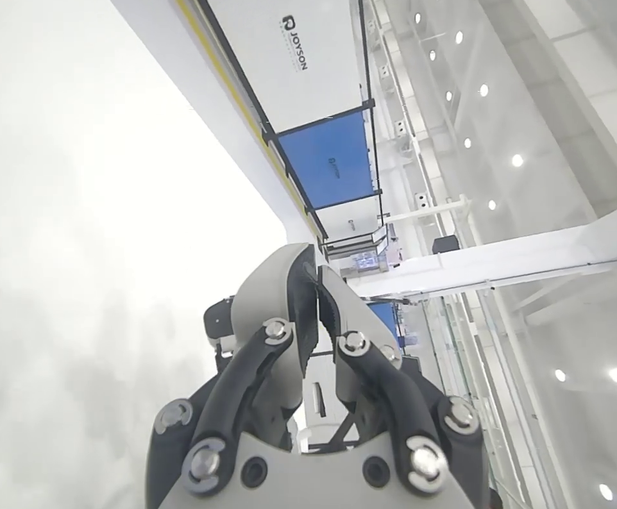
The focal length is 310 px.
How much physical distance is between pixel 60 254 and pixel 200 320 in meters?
0.187

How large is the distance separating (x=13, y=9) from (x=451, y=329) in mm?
5705

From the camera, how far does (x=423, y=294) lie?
3.618 metres

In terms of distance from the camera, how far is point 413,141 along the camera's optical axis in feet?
17.524

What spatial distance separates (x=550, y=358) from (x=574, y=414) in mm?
732

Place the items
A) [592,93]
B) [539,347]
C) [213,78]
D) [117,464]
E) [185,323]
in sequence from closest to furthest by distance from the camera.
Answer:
[117,464] → [185,323] → [213,78] → [592,93] → [539,347]

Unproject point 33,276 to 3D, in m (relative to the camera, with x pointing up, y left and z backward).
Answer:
(-0.016, 0.199, -0.210)

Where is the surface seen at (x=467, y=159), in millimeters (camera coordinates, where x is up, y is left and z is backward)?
(1573, -2646, -4839)

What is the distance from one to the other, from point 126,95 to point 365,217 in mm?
3397

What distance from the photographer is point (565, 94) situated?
10.346ft

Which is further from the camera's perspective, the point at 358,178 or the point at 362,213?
the point at 362,213

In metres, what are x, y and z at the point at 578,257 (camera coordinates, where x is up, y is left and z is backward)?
(-0.022, -2.734, -2.836)

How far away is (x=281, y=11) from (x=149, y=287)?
7.090 feet

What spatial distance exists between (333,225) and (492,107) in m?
2.935

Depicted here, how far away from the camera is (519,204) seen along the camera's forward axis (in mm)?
3928

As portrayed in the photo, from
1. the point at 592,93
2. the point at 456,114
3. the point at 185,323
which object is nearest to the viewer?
the point at 185,323

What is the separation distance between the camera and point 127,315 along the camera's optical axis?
0.281 m

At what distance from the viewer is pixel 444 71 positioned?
517.5 cm

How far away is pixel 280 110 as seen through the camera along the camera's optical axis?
2.406 meters

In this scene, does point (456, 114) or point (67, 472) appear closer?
point (67, 472)

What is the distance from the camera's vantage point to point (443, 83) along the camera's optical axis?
5225mm

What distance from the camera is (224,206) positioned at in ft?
1.696

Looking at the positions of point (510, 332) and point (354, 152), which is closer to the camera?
point (354, 152)
